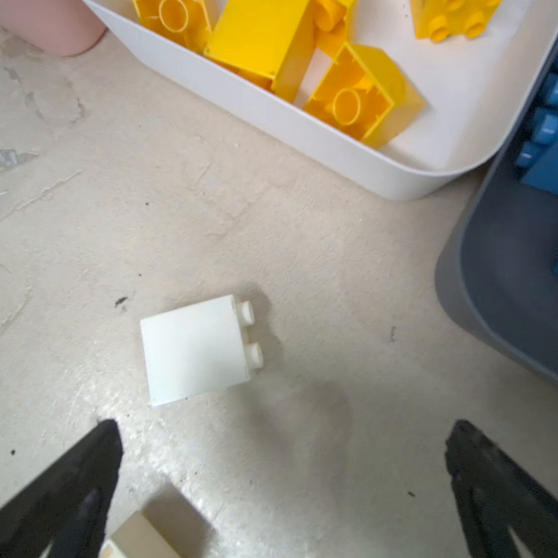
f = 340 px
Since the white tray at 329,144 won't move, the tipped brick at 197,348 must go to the right in the image to meet it.
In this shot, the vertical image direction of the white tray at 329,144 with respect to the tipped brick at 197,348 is up.
